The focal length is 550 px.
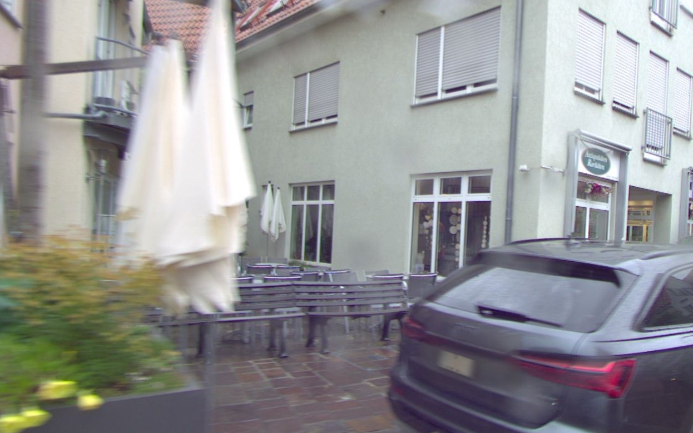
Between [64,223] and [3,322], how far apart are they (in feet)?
18.6

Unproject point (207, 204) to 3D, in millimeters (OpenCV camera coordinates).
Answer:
(-586, -47, 2462)

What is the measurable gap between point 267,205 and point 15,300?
42.2 feet

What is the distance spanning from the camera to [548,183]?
8826 millimetres

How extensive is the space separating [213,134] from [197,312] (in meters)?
0.75

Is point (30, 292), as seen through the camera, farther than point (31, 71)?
No

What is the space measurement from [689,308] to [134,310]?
9.58ft

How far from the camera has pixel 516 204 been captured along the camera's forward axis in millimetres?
8896

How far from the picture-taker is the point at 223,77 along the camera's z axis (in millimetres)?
2483

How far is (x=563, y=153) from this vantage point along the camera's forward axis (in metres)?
9.05

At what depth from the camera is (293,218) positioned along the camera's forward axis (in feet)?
50.8

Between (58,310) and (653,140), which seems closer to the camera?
(58,310)

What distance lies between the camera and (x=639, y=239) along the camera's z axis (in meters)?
12.1

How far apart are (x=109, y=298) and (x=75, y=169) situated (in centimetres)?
544

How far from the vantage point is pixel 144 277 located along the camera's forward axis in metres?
2.44

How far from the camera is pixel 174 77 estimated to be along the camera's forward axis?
120 inches

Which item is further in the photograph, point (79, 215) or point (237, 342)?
point (79, 215)

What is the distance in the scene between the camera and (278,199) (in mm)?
15410

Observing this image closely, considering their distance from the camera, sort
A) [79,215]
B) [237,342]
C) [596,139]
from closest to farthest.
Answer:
[237,342]
[79,215]
[596,139]

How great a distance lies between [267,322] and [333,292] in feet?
6.09

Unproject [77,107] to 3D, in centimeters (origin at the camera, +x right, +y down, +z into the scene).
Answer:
(-339, -133, 760)

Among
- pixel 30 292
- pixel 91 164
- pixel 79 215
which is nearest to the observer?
pixel 30 292

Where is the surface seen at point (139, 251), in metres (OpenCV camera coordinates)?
(-1.01, 0.17, 2.88)
